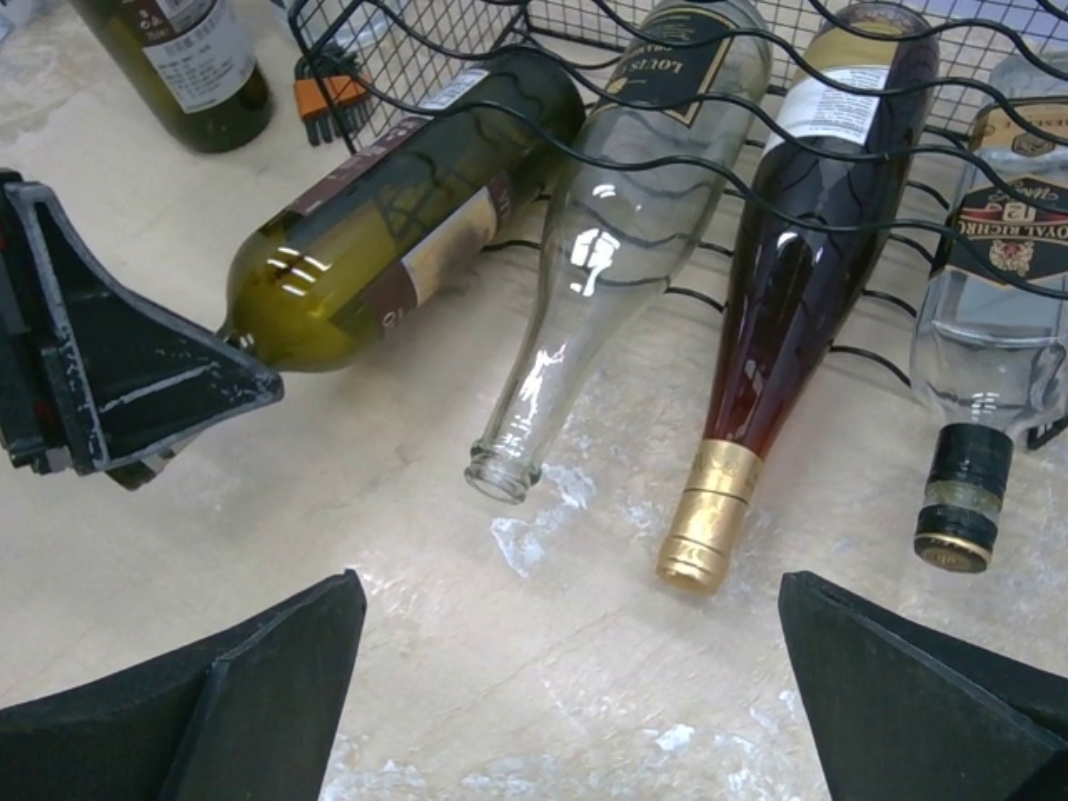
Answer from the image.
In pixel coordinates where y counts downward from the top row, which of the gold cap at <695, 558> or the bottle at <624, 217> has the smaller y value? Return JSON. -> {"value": "the bottle"}
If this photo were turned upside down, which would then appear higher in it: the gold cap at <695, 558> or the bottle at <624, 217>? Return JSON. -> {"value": "the gold cap"}
